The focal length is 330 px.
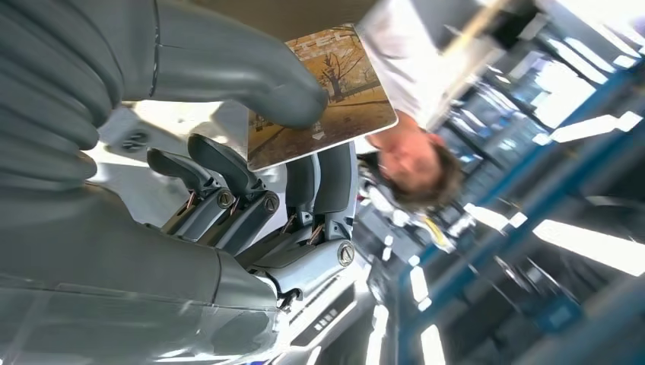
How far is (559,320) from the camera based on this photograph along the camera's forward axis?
1795mm

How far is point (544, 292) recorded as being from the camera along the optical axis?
1868 millimetres

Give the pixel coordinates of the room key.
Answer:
(356, 111)

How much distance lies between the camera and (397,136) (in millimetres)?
835
